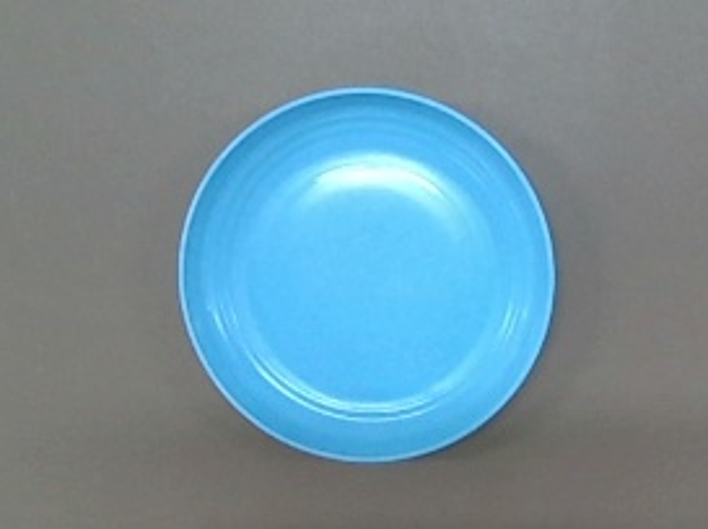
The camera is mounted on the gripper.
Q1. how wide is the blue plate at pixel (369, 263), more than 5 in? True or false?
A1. true

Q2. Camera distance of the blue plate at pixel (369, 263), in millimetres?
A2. It's 545 mm away.

